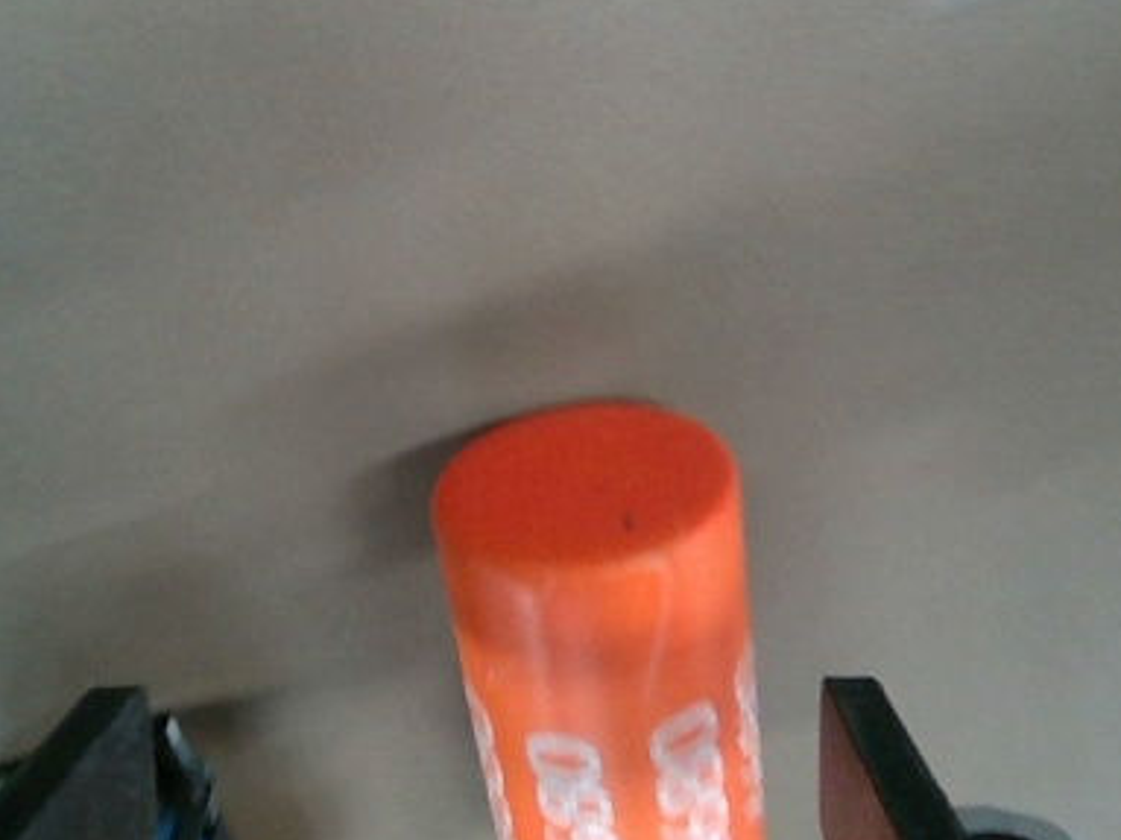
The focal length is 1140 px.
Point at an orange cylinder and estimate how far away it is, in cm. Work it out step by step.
Pixel: (586, 519)
Edge pixels: (470, 696), (751, 675)
Size in the image = √((751 - 470)² + (696 - 675)²) = 282 px
True size ≈ 4.2 cm
Depth = focal length × true size / size in the image = 1140 × 4.2 / 282 = 17.0 cm
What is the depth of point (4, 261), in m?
0.165
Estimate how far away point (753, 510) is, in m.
0.203
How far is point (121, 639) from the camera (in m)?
0.192
